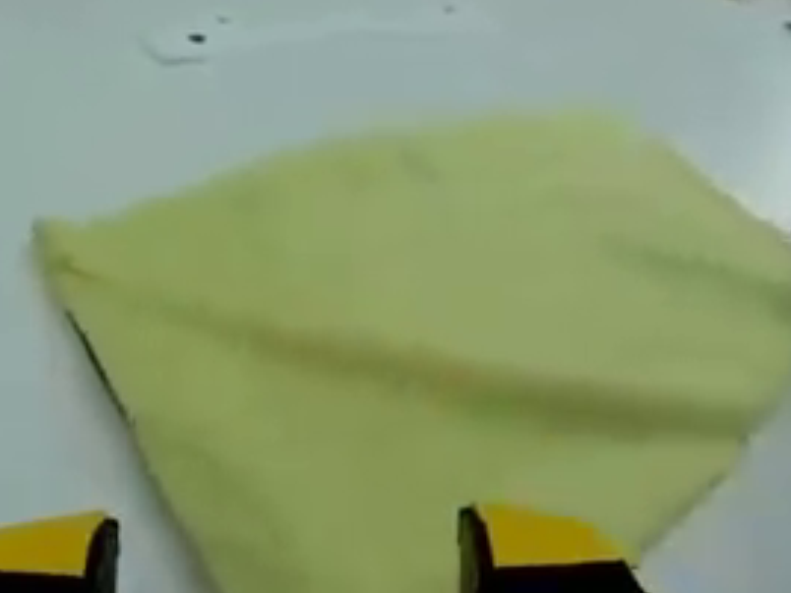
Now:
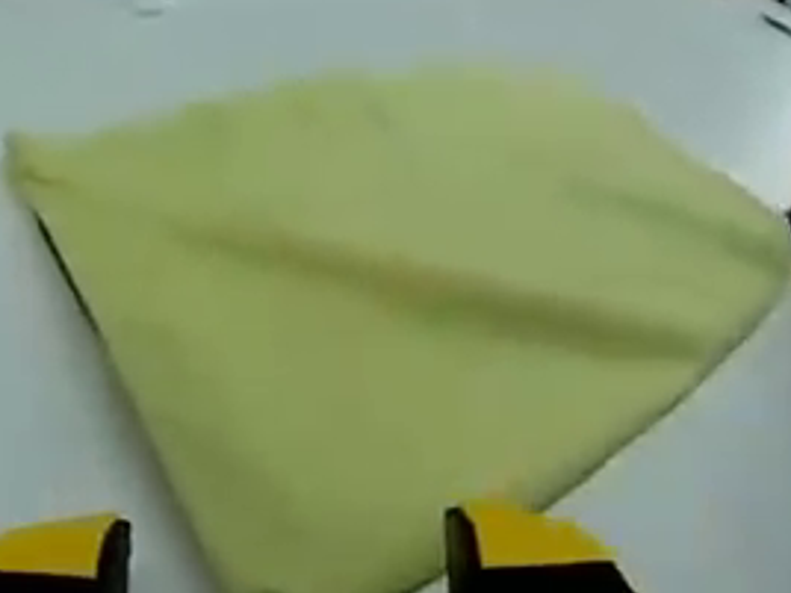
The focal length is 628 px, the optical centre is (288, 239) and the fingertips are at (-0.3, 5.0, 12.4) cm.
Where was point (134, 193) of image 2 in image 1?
[170, 285]
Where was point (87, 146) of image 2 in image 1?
[118, 229]
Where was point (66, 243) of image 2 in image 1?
[102, 345]
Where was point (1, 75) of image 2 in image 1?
[24, 139]
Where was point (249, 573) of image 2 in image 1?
out of view
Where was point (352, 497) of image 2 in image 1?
out of view
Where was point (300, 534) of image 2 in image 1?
out of view
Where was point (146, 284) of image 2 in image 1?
[186, 392]
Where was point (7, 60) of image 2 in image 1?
[30, 121]
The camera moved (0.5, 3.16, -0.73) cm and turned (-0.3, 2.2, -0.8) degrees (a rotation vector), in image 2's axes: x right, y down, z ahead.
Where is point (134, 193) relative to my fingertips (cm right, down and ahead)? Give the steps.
Same point in image 1: (170, 285)
Lens distortion: small
With the camera's turn undone = (170, 285) rotated by (0.3, -2.2, 0.8) degrees = (144, 280)
Parallax in y = 280 - 193 = 87 px
Pixels from centre = 280 - 239 = 41 px
Depth = (focal length × move down - pixels from centre × move ahead) / parallax = (628 × 3.16 - 41 × (-0.73)) / 87 = (1984.48 - (-29.93)) / 87 = 2014.41 / 87 = 23.2 cm
Right of the camera = (x - centre x) × depth / focal length = (134 - 288) × 23.2 / 628 = -5.7 cm
Down from the camera = (y - centre y) × depth / focal length = (193 - 239) × 23.2 / 628 = -1.7 cm
Offset = (right, down, depth) - fingertips = (-5.7, -1.7, 23.2) - (-0.3, 5.0, 12.4) = (-5.4, -6.7, 10.8) cm
Is that point where the fingertips would close? no
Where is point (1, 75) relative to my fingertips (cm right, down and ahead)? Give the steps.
Same point in image 1: (24, 139)
Lens distortion: too large to triangulate
Estimated depth ≈ 28.7 cm
Right of the camera ≈ -14.5 cm
Down from the camera ≈ -8.3 cm
Offset = (right, down, depth) - fingertips = (-14.5, -8.3, 28.7) - (-0.3, 5.0, 12.4) = (-14.2, -13.3, 16.3) cm
Is that point where the fingertips would close? no
